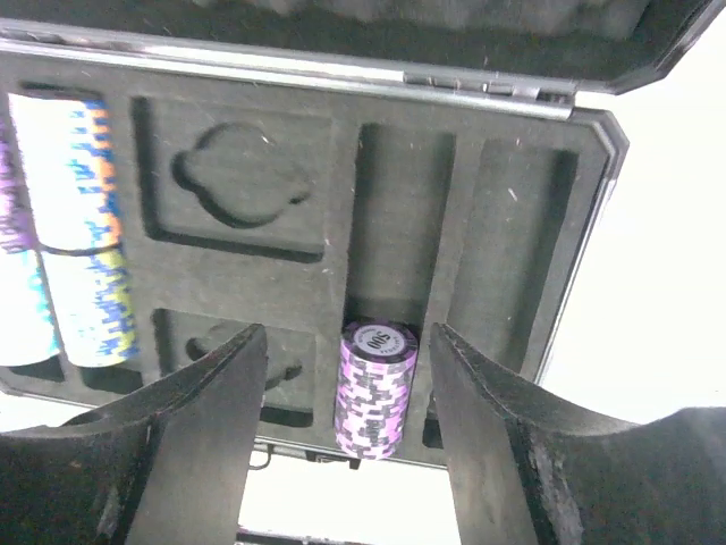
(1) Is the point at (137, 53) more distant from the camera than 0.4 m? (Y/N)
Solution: N.
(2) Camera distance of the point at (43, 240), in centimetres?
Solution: I'd estimate 20.7 cm.
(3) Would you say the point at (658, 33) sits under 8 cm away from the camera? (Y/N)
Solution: N.
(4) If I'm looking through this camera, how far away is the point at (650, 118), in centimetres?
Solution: The depth is 21.8 cm.
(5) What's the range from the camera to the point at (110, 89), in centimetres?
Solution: I'd say 19.1 cm.
